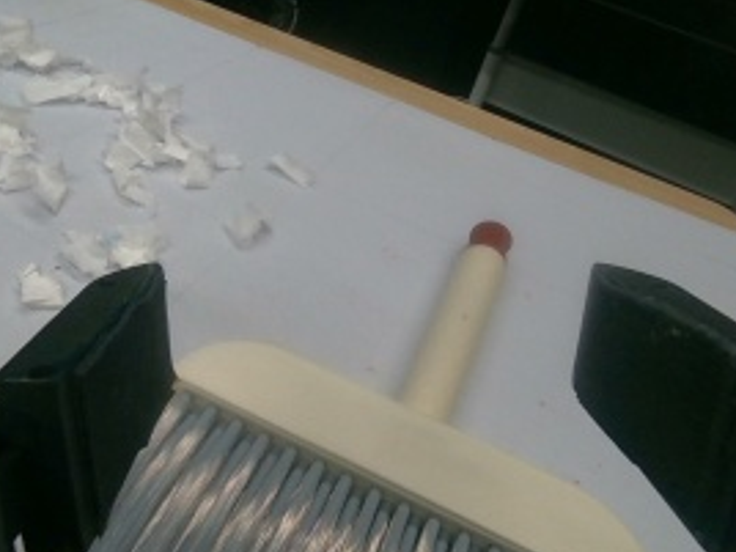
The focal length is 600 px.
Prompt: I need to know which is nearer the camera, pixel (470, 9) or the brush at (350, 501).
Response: Between pixel (470, 9) and the brush at (350, 501), the one more in the foreground is the brush at (350, 501).

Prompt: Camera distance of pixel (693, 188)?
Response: In this image, the depth of pixel (693, 188) is roughly 1636 millimetres.

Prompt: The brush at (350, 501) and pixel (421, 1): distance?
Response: As the crow flies, the brush at (350, 501) to pixel (421, 1) is 1779 millimetres.

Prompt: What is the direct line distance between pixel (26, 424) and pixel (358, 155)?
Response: Measured in 3D, the distance from pixel (26, 424) to pixel (358, 155) is 329 millimetres.

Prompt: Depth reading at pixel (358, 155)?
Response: The distance between the lens and pixel (358, 155) is 378 millimetres.

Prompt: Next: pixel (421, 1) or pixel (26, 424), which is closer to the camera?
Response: Weighing pixel (421, 1) against pixel (26, 424) for camera distance, the nearer is pixel (26, 424).

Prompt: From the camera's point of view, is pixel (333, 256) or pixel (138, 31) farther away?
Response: Out of pixel (138, 31) and pixel (333, 256), the one further from the camera is pixel (138, 31).

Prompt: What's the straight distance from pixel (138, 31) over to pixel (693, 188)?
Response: The estimated distance from pixel (693, 188) to pixel (138, 31) is 1578 millimetres.

